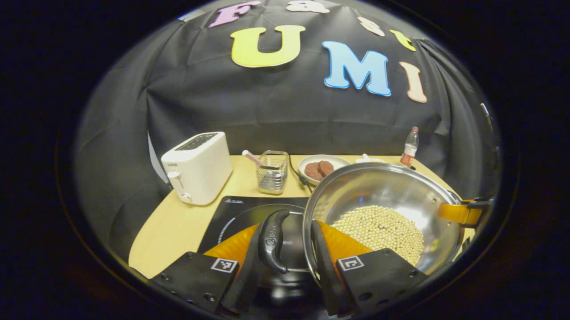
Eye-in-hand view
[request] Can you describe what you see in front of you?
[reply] Your gripper is beside a shiny metal pan holding many small, round, pale pieces. Behind it are a white toaster, a clear container, a plate of brown food and a small bottle. Colourful letters hang on a dark cloth at the back.
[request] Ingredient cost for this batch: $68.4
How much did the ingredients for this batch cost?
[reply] $68.4
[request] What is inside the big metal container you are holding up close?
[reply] Small, round, pale yellow pieces
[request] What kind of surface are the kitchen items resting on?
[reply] They are on a light wood-coloured table.
[request] Quick one: depth of the toaster located at column 198, row 166 in millimeters? Roughly is fine. Return JSON.
[reply] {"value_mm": 312}
